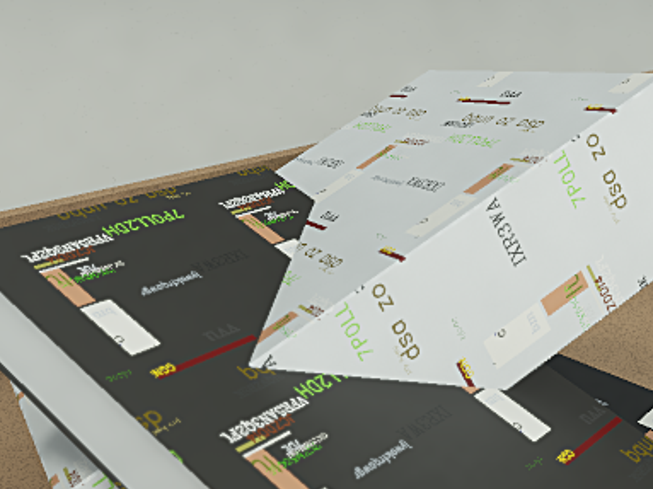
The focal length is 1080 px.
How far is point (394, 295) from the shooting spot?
12.61 inches

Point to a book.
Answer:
(326,455)

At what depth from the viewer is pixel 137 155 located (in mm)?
781

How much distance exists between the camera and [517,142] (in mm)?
356

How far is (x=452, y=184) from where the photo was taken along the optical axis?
0.352 meters

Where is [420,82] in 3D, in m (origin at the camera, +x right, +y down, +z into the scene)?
(0.041, -0.072, 0.479)

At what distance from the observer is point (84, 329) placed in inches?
11.62

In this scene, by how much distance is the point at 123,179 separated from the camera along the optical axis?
2.430 feet

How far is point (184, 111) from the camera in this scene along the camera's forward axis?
2.846ft

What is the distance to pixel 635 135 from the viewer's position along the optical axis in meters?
0.344
